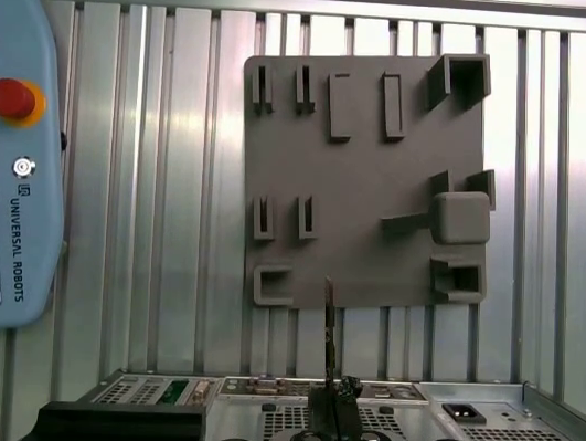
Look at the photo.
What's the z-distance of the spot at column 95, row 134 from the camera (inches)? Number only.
14.8

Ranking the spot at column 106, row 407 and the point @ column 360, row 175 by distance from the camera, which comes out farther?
point @ column 360, row 175

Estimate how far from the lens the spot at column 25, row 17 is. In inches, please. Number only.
13.7

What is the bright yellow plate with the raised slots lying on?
The plate is grey; it's on a ribbed metal surface.

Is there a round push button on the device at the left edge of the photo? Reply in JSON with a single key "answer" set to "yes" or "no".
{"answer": "yes"}

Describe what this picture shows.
A grey plate with raised slots and holders lies on a ribbed metal surface, with a blue Universal Robots control pendant at the left and an open metal computer or electronics chassis along the bottom.

